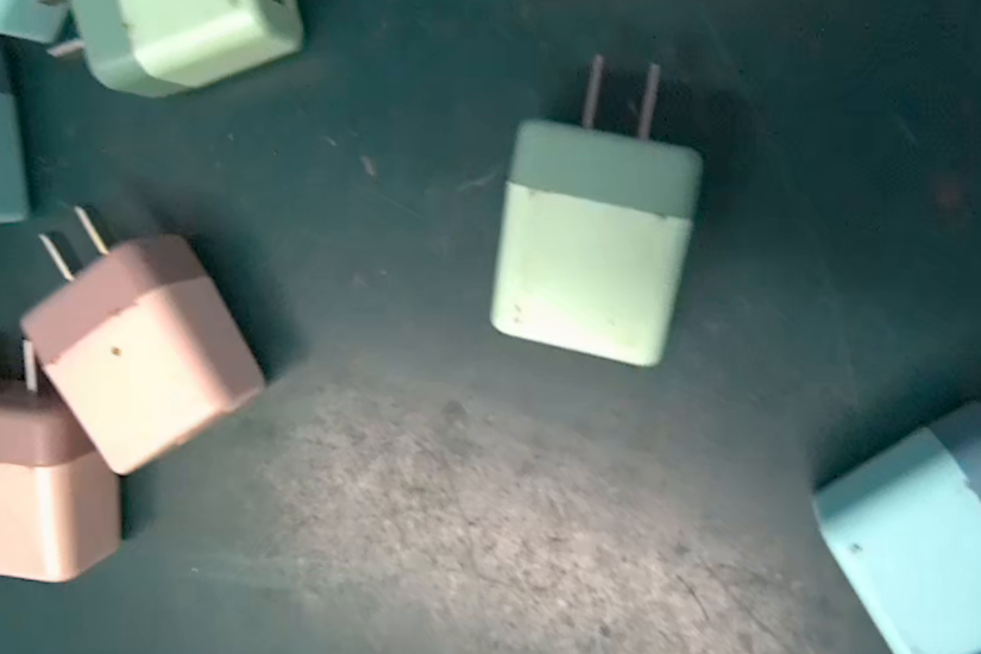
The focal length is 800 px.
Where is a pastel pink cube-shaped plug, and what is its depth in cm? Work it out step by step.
Position in the image: (138, 339)
Edge pixels: (49, 379), (210, 278)
Size in pixels = sqrt((210 - 49)^2 + (379 - 278)^2) = 190 px
Real size ≈ 4.7 cm
Distance = focal length * real size / size in pixels = 800 * 4.7 / 190 = 19.8 cm
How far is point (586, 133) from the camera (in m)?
0.176
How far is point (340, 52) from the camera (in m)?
0.206
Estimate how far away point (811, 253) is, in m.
0.194
